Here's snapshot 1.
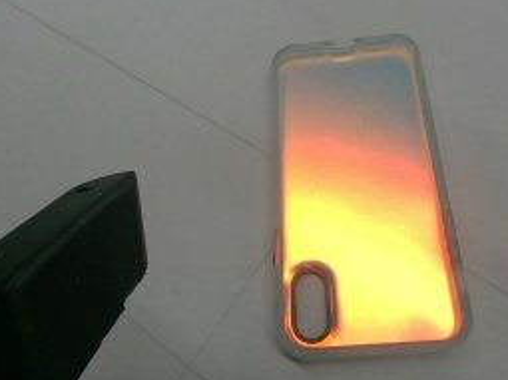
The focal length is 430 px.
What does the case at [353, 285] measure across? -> 73 millimeters
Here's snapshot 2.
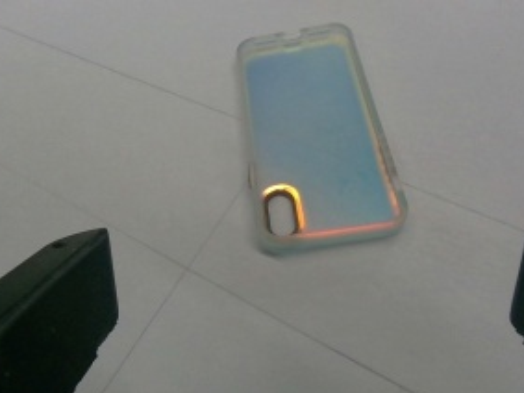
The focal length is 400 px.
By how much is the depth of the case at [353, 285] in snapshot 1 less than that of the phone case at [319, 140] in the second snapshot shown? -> 50 millimeters
